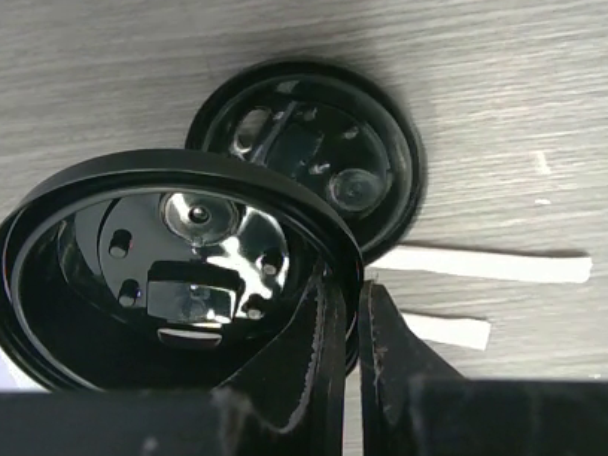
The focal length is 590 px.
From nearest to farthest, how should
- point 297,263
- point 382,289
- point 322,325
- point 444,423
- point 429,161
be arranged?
point 444,423
point 322,325
point 382,289
point 297,263
point 429,161

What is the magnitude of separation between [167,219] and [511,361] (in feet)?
0.642

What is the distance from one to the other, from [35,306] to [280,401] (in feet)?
0.309

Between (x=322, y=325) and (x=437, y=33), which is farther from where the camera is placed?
(x=437, y=33)

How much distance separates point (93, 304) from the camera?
15.7 cm

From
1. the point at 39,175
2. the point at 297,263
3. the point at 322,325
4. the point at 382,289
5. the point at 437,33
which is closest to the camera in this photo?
the point at 322,325

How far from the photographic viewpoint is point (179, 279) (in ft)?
0.505

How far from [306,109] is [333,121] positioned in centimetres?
1.1

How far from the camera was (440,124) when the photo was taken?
0.728 ft

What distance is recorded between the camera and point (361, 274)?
147 millimetres

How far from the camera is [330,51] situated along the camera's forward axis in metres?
0.214

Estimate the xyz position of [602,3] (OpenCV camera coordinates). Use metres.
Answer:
(0.104, -0.078, 0.192)

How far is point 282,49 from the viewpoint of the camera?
0.712 ft

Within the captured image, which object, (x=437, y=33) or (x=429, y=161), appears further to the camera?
(x=429, y=161)

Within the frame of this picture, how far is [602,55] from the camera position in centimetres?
20.0

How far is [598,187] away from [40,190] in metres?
0.198

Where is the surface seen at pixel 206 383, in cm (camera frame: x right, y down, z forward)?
(-2.7, 4.4, 16.9)

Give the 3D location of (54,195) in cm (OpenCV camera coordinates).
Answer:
(-5.2, -0.7, 12.8)

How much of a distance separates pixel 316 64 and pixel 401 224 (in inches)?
2.80

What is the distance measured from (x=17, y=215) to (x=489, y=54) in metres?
0.161

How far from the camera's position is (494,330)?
10.49 inches

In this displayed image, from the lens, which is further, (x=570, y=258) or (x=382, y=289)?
(x=570, y=258)

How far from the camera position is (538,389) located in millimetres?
33
